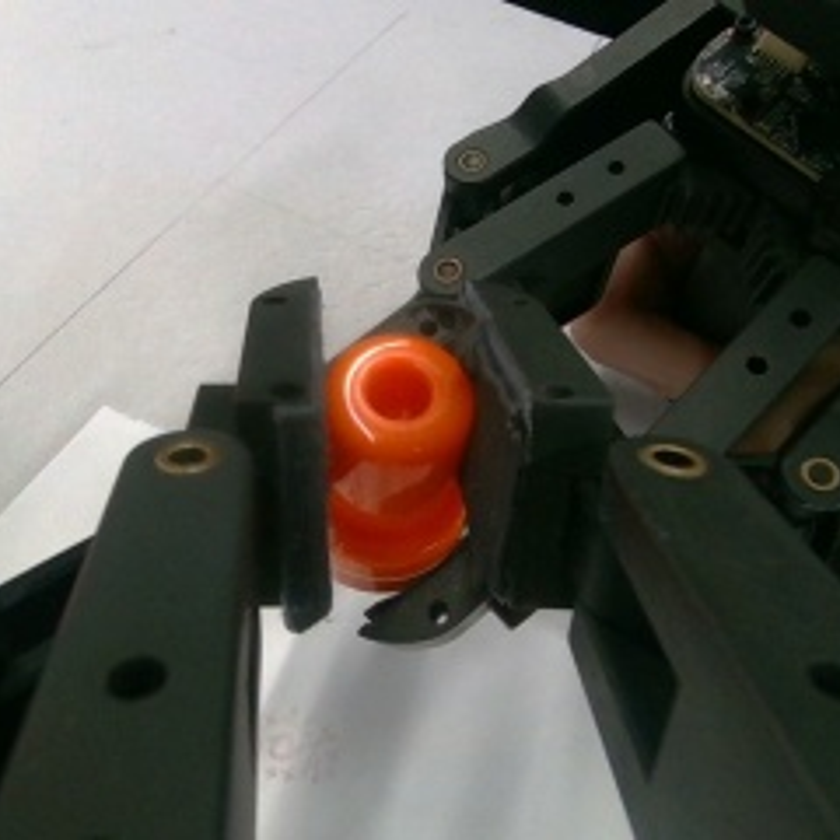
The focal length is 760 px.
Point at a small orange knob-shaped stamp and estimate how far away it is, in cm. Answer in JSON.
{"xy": [400, 397], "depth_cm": 10.4}
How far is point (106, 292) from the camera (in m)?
0.22
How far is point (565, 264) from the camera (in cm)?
13.6
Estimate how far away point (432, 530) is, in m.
0.10
